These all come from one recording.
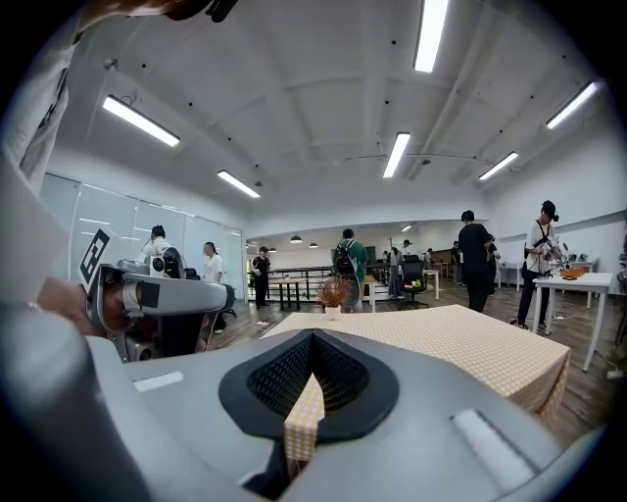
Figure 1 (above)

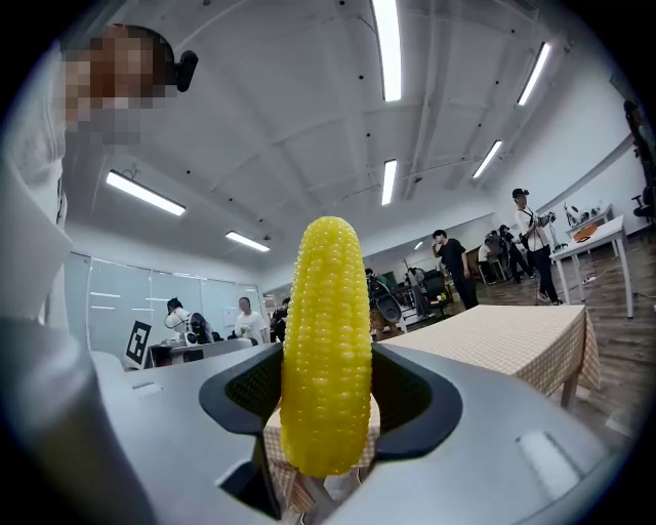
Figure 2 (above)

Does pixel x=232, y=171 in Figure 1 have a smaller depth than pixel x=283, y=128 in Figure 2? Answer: nope
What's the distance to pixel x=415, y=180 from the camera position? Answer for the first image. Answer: 358 cm
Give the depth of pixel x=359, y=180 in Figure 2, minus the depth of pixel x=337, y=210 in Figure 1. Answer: -74 cm
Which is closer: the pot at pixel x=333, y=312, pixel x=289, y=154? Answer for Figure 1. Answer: the pot at pixel x=333, y=312
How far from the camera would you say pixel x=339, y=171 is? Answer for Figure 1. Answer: 376 cm
